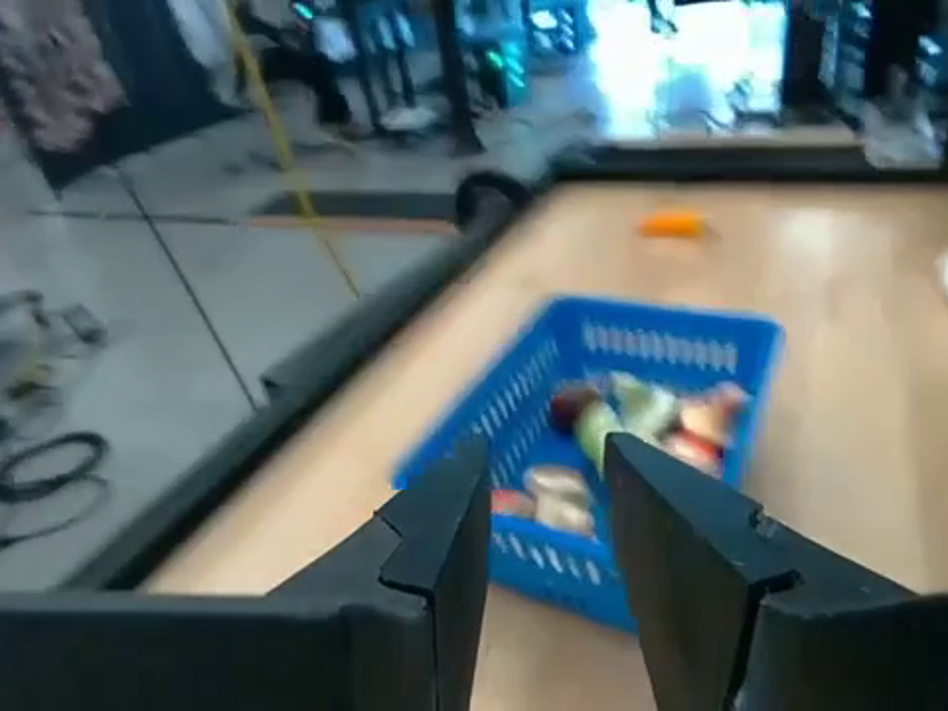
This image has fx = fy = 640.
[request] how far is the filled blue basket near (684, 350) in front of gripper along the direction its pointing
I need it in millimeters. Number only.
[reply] 195
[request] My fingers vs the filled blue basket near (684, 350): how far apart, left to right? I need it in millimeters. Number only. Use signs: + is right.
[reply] 82
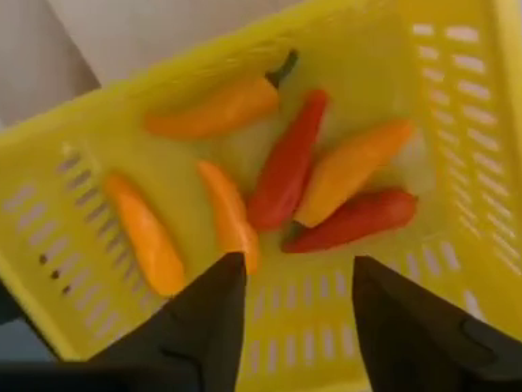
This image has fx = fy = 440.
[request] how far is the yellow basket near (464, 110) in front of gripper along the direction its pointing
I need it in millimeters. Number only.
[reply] 23
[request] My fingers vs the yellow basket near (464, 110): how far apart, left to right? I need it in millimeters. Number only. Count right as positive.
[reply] 44
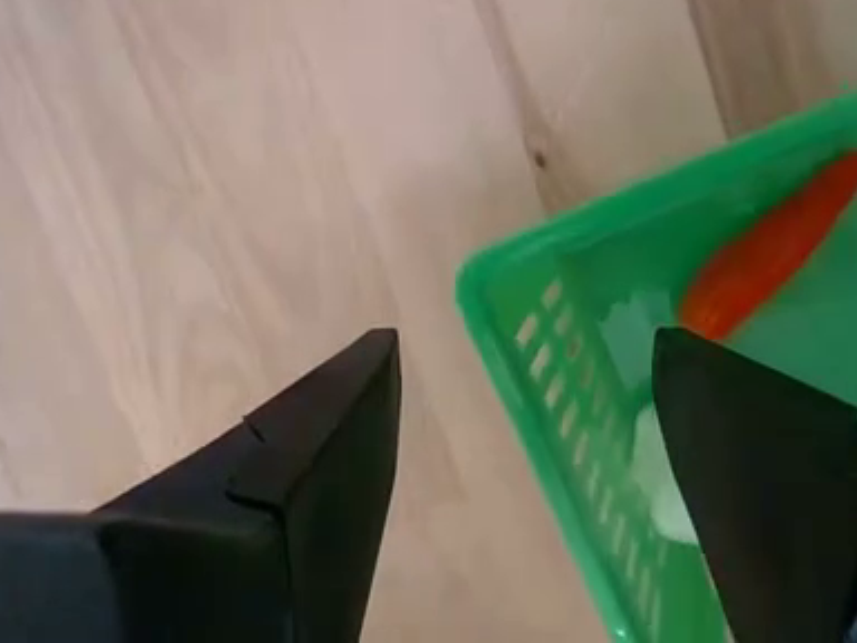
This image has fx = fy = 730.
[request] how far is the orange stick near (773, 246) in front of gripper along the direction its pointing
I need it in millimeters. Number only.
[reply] 63
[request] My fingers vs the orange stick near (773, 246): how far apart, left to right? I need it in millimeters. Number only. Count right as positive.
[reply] 63
